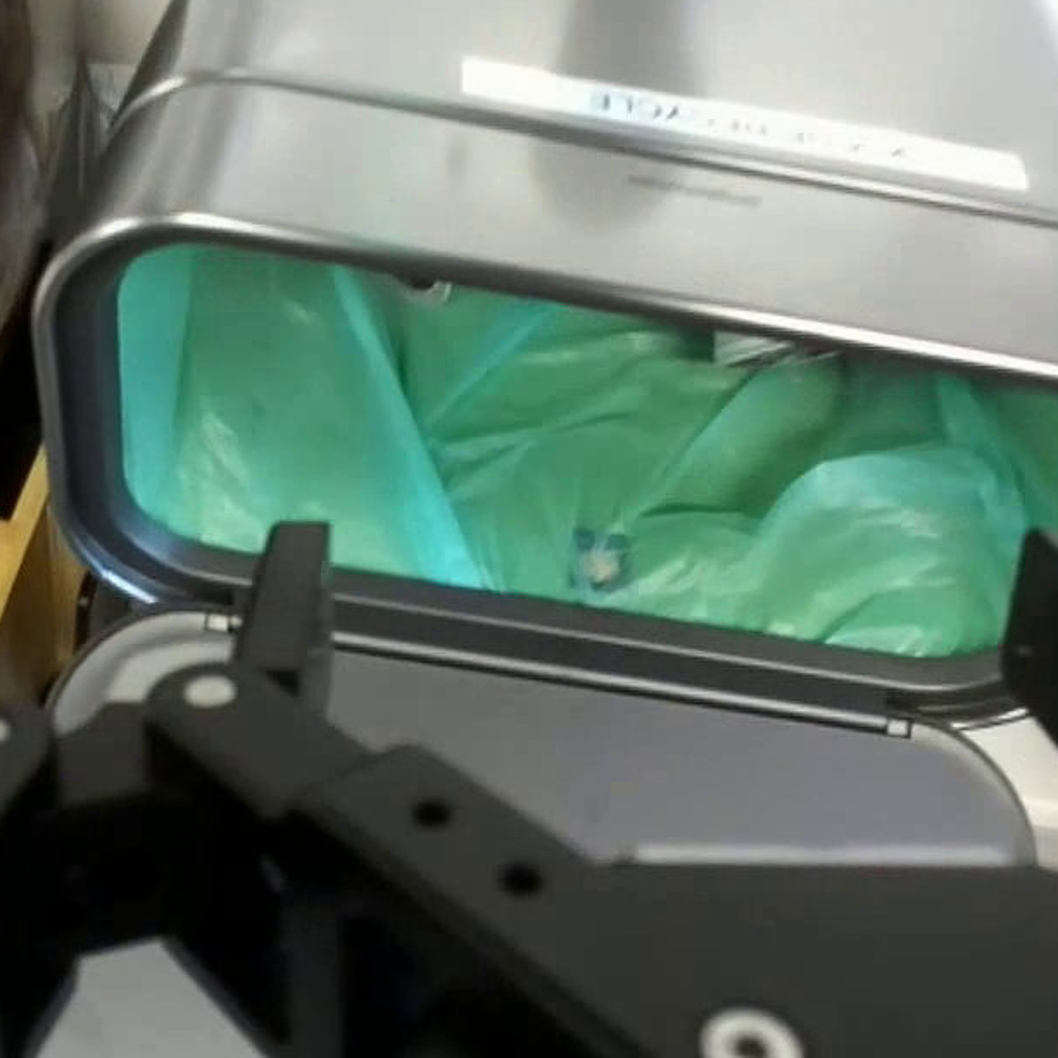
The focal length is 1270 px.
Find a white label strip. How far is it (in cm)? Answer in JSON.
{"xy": [513, 85], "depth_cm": 26.1}
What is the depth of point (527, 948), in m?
0.08
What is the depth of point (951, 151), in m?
0.27
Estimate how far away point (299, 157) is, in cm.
23.4
